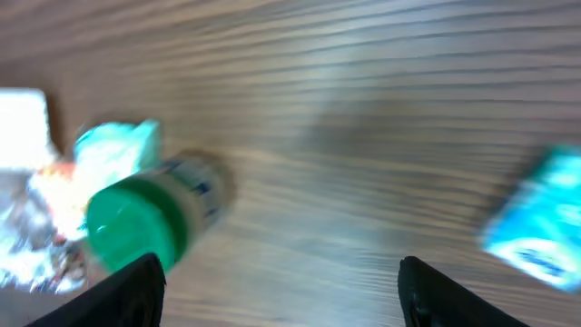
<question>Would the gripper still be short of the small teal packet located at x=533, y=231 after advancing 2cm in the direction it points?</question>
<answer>yep</answer>
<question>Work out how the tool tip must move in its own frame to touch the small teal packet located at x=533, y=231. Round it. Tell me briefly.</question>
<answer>Go 13cm to the right, 3cm down and 6cm forward.</answer>
